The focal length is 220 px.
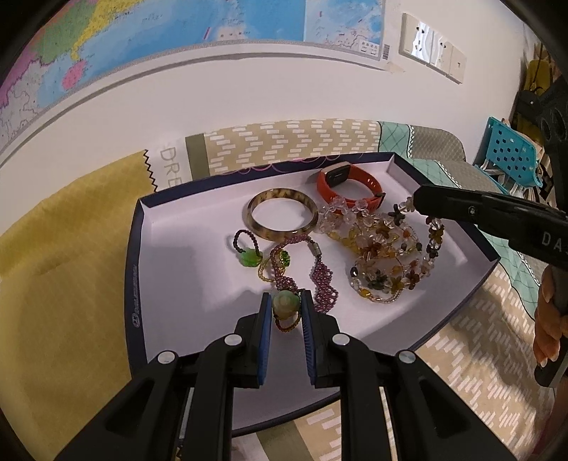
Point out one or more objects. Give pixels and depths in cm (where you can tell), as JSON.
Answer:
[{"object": "purple bead necklace", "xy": [319, 279]}, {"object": "orange wristband", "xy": [350, 184], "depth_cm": 22.8}, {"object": "blue chair", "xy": [511, 156]}, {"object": "pale green pendant bracelet", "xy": [285, 305]}, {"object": "tortoiseshell bangle", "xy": [282, 217]}, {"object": "green-stone ring", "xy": [248, 255]}]

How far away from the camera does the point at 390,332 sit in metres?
0.127

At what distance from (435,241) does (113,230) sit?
29.2 cm

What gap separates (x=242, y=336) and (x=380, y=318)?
0.099 meters

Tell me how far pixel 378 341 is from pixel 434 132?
0.471 metres

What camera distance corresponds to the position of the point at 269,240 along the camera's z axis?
171 millimetres

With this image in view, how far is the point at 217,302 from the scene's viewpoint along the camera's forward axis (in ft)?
0.449

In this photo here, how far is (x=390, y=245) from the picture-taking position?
15.5 centimetres

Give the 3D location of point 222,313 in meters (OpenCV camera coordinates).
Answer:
(-0.040, 0.045, 0.132)

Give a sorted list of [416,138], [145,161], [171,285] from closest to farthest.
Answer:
[171,285]
[145,161]
[416,138]

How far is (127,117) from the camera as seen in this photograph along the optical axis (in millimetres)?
169

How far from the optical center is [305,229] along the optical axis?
170mm

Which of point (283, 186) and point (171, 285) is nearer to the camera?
point (171, 285)

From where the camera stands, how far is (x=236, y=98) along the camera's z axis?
0.702 ft

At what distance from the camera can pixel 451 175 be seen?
281 mm

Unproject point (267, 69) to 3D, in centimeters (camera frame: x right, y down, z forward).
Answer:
(-2.1, -21.1, 19.8)

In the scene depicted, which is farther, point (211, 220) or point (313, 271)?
point (211, 220)

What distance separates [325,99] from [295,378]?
0.320 meters
